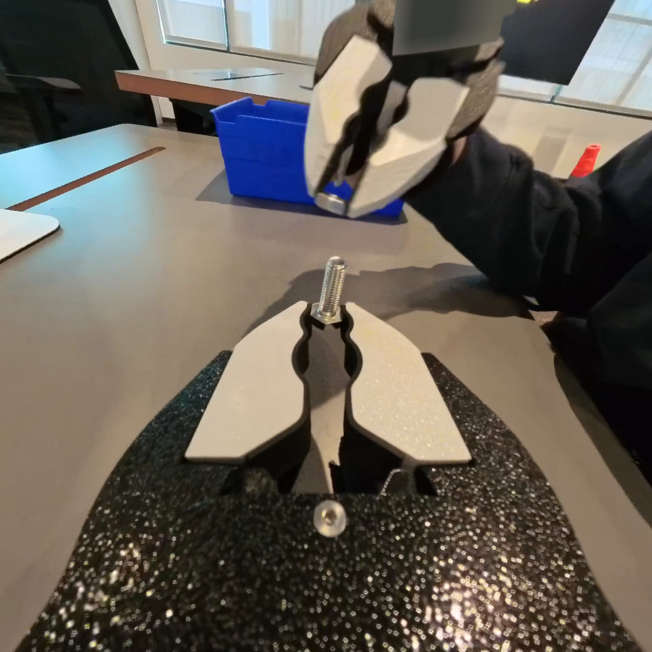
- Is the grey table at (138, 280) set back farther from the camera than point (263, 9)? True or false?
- false
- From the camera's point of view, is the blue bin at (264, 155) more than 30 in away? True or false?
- false
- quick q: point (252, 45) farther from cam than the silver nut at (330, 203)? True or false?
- true
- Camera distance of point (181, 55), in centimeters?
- approximately 314.9 cm
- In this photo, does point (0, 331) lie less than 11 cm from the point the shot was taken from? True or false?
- false
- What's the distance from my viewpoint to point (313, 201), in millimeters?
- approximately 430 mm
